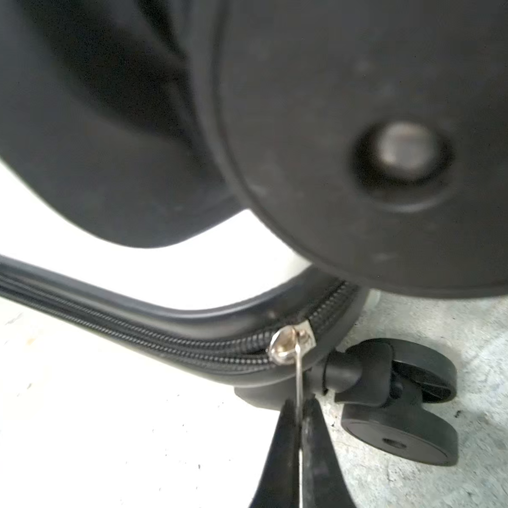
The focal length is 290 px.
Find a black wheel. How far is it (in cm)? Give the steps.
Pixel: (418, 362)
Endpoints: (402, 376), (430, 348)
Apparent size = √((430 − 402)² + (376 − 348)²) = 40 px
Actual size ≈ 2.3 cm
Distance from the camera = focal length × actual size / apparent size = 290 × 2.3 / 40 = 16.7 cm
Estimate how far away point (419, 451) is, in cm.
15.3
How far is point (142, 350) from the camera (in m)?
0.106
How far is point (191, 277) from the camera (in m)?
0.102
